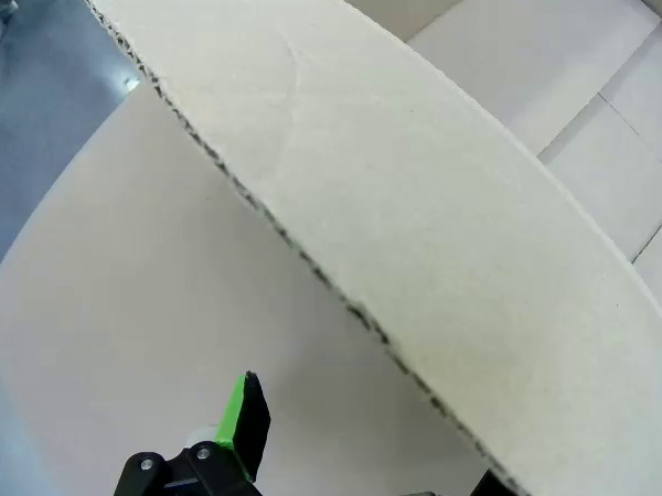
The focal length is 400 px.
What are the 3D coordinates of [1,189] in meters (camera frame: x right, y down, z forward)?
(-1.762, -0.314, 1.596)

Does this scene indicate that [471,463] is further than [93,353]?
No

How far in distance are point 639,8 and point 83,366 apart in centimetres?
57.7

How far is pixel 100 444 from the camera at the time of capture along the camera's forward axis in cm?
28.1

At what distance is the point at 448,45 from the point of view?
0.827 feet

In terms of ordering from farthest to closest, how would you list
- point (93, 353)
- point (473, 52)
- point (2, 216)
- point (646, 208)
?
point (2, 216)
point (93, 353)
point (473, 52)
point (646, 208)

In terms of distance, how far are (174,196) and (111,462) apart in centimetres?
23.8

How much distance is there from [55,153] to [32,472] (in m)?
1.675

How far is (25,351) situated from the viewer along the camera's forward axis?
31.6 centimetres

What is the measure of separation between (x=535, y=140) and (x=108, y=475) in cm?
43.3

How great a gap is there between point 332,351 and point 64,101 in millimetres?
2000

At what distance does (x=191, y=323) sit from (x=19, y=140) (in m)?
2.154

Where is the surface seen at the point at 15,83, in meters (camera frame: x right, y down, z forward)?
(-1.917, -0.998, 1.724)

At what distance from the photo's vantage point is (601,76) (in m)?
0.224

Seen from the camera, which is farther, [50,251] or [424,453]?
[50,251]

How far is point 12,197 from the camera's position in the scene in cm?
155.5

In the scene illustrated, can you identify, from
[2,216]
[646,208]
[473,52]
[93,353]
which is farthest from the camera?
[2,216]

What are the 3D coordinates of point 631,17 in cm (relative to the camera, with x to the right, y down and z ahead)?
(24.9, -19.3, 22.1)

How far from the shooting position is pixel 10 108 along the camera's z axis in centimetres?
169.2

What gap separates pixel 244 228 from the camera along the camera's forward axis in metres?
0.272

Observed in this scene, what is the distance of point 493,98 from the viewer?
24.0cm

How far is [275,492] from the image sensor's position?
24.3 centimetres
